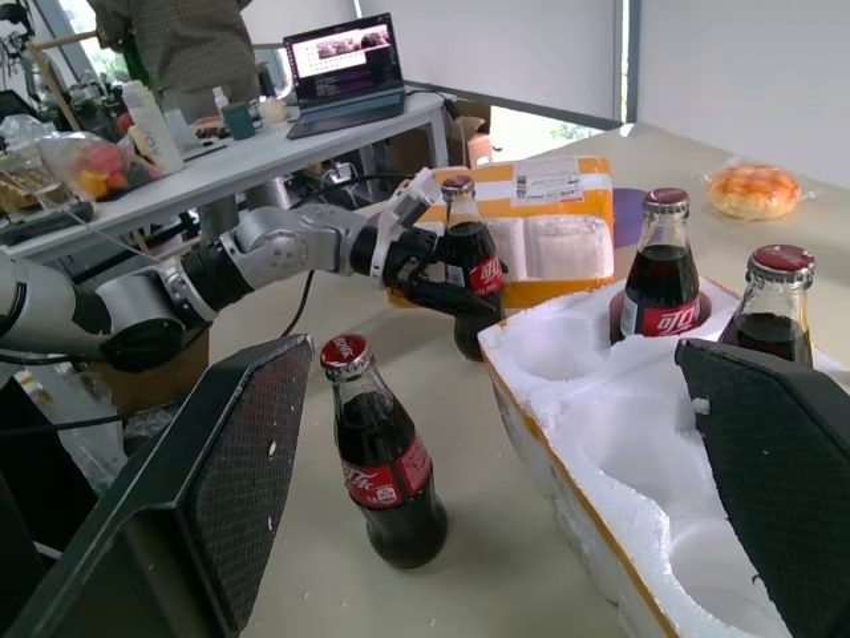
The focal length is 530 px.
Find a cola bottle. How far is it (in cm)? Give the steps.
Location: (388, 471)
Endpoints: (343, 466), (417, 434)
Apparent span = √((417 - 343)² + (466 - 434)²) = 81 px
Real span ≈ 4.7 cm
Depth = focal length · real span / apparent span = 530 · 4.7 / 81 = 30.8 cm
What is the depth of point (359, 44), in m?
1.51
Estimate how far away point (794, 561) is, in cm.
6.9
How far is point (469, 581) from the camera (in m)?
0.33
